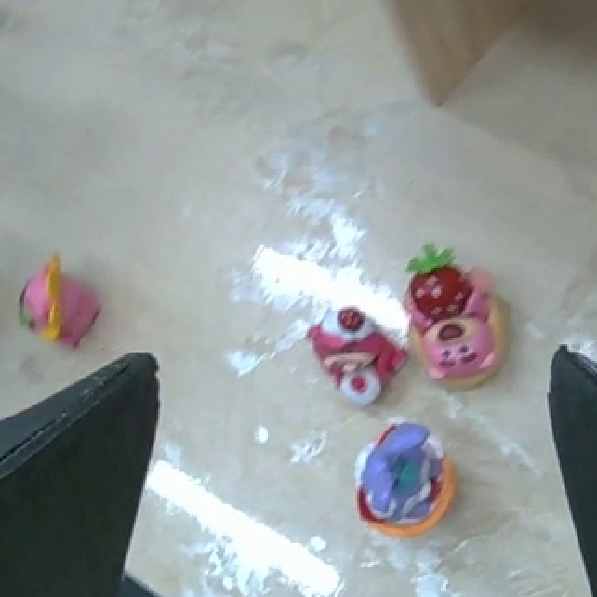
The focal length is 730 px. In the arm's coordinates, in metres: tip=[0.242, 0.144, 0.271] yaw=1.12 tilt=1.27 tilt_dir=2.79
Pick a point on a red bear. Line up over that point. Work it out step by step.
Red bear: at (358, 350)
Going straight down, the gripper lands at: (514, 483)
Offset right in the picture: about -0.069 m
Offset up in the picture: about 0.064 m
Picture right, in the arm's axes = (cos(yaw), sin(yaw)) = (cos(1.12), sin(1.12)) = (0.436, 0.900)
Picture up, in the arm's axes = (-sin(yaw), cos(yaw)) = (-0.900, 0.436)
Move = offset right * picture right + offset up * picture up = -0.069 * (0.436, 0.900) + 0.064 * (-0.900, 0.436) = (-0.088, -0.034) m
Goal = tip + move = (0.242, 0.144) + (-0.088, -0.034) = (0.154, 0.110) m
Length of the move = sqrt((-0.088)^2 + (-0.034)^2) = 0.094 m
Already lined up (within 0.02 m)? 0.094 >= 0.02, so no
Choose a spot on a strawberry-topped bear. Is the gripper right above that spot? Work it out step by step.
Strawberry-topped bear: at (451, 313)
Going straight down, the gripper lands at: (514, 483)
Offset right in the picture: about -0.020 m
Offset up in the picture: about 0.081 m
Picture right, in the arm's axes = (cos(yaw), sin(yaw)) = (cos(1.12), sin(1.12)) = (0.436, 0.900)
Picture up, in the arm's axes = (-sin(yaw), cos(yaw)) = (-0.900, 0.436)
Move = offset right * picture right + offset up * picture up = -0.020 * (0.436, 0.900) + 0.081 * (-0.900, 0.436) = (-0.082, 0.017) m
Goal = tip + move = (0.242, 0.144) + (-0.082, 0.017) = (0.160, 0.161) m
Length of the move = sqrt((-0.082)^2 + 0.017^2) = 0.084 m
Lined up (within 0.02 m)? 0.084 >= 0.02, so no
